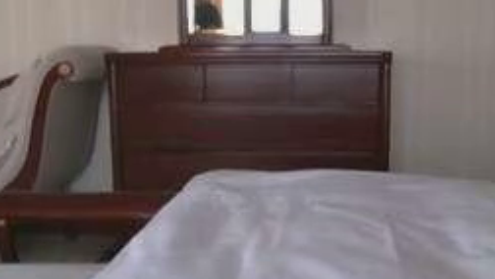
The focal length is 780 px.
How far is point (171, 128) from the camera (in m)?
3.139
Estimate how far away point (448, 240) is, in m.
1.156
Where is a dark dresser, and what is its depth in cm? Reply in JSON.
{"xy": [197, 109], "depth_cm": 312.4}
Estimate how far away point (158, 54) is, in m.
3.103
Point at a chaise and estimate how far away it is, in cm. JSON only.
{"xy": [18, 134], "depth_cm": 294.9}
